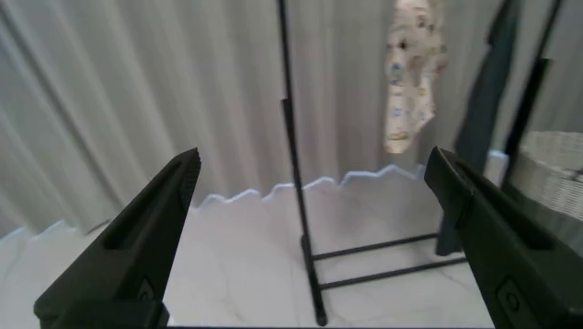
What's the distance to the surface at [317, 277] from the camera position, in feet? No need to be exact.
Looks like 4 feet.
The surface at [199, 280] is less than 5.4 feet from camera, true? (yes/no)
Yes
The surface at [582, 200] and the surface at [351, 74]: which is further from the camera?
The surface at [351, 74] is the more distant one.
At what distance from the camera does the surface at [212, 86] appear, in feet? No need to be exact.
Somewhere near 4 feet.
Where along the depth axis is the surface at [378, 70], counting from the camera, in feet? No need to be exact.
Looks like 4 feet.
What's the z-distance of the surface at [394, 202] from the camera, in feet? No need to be exact.
5 feet from the camera.
Between the surface at [199, 280] and the surface at [378, 70], what's the distance, in feet? No need to be exact.
It comes to 4 feet.
